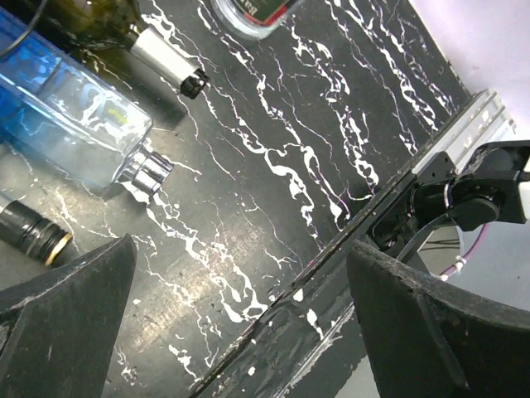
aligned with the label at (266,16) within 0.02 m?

No

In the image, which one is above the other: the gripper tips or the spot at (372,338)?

The gripper tips

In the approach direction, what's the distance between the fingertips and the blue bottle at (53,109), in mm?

131 mm

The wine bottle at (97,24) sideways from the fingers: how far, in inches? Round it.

5 in left

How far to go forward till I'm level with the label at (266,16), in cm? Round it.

31 cm

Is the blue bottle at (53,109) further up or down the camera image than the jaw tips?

Up

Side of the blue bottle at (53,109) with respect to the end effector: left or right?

Left

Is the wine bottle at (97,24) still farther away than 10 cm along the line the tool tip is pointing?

Yes

